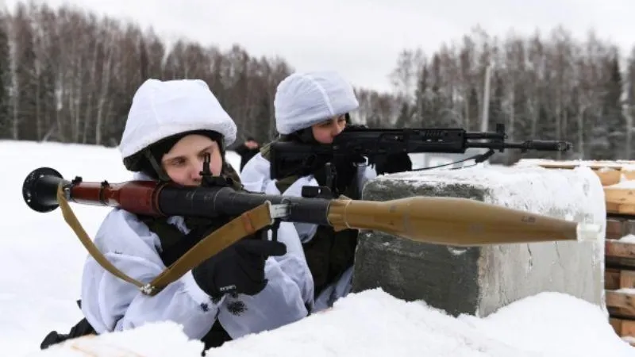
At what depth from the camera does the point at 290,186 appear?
298 cm

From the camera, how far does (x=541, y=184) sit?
2.24m

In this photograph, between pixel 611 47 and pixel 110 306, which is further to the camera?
pixel 611 47

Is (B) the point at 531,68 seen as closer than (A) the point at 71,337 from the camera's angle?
No

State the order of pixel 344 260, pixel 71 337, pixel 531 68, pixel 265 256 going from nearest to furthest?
pixel 265 256 → pixel 71 337 → pixel 344 260 → pixel 531 68

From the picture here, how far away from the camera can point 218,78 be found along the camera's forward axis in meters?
50.0

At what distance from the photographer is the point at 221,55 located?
5262cm

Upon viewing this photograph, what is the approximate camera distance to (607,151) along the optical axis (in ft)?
128

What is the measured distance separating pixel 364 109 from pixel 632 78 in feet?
77.4

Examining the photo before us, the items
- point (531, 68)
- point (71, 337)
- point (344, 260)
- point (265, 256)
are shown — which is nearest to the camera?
point (265, 256)

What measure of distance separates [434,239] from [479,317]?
0.67m

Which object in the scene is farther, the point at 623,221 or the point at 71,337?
the point at 623,221

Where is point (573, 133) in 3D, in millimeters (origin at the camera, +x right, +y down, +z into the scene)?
(17752, -3110, 41000)

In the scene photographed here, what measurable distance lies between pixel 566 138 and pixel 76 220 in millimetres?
43007

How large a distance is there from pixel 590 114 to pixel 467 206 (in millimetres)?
44665

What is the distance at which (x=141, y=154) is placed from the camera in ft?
6.79

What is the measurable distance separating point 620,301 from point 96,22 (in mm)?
48796

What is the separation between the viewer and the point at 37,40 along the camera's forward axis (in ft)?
133

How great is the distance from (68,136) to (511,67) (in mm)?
31566

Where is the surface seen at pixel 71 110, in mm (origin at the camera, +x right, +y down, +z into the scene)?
(-15777, -4358, 37969)

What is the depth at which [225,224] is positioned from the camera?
1674 mm

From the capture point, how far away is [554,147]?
10.9 feet

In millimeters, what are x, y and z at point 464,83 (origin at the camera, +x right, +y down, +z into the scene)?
(10795, -6954, 43344)
